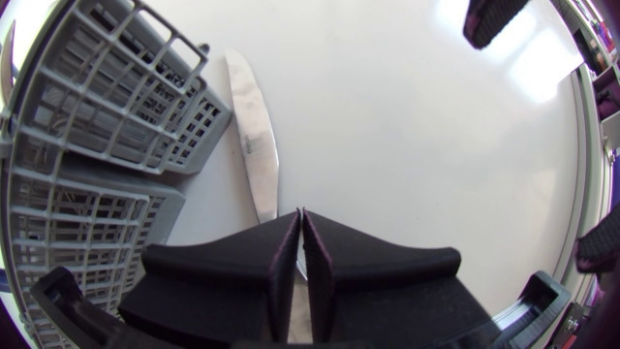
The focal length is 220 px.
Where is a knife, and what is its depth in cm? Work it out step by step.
Location: (250, 126)
Opposite edges: (239, 137), (273, 130)
Size in pixels = √((273 - 239)² + (137 - 130)²) = 35 px
True size ≈ 2.1 cm
Distance = focal length × true size / size in pixels = 220 × 2.1 / 35 = 13.2 cm
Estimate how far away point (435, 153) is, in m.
0.11
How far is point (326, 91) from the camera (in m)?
0.13
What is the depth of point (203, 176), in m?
0.13
